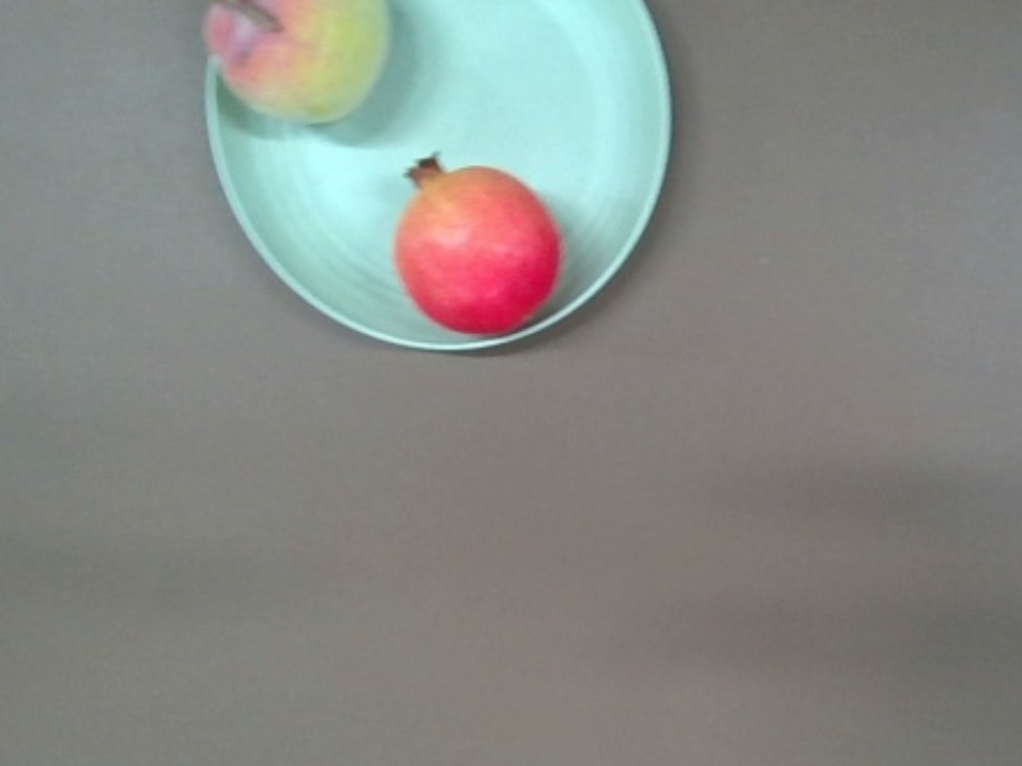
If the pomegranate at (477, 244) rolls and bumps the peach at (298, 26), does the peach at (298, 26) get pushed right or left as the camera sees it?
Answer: Left.
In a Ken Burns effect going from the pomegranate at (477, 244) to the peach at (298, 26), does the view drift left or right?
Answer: Left.
